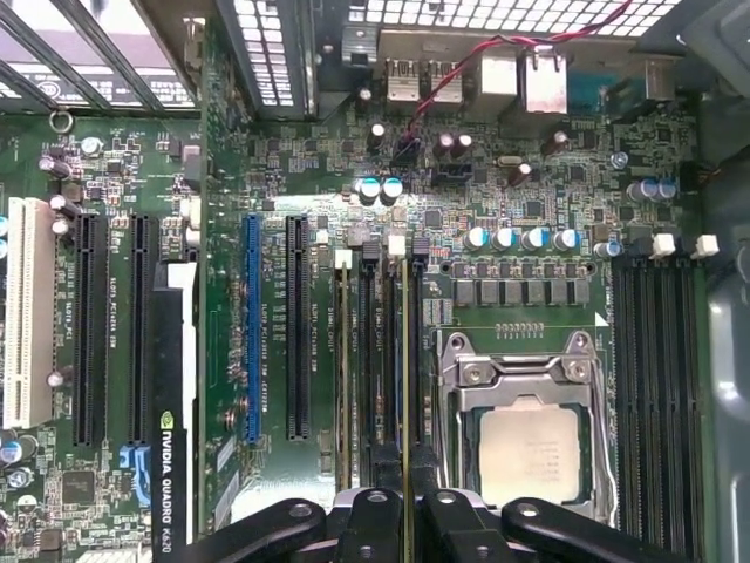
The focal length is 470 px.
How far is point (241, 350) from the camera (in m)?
0.166
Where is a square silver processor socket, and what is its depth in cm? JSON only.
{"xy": [527, 434], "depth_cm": 19.4}
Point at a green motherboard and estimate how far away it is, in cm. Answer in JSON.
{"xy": [492, 175], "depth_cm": 20.6}
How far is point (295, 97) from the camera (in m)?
0.179
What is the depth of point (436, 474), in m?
0.137
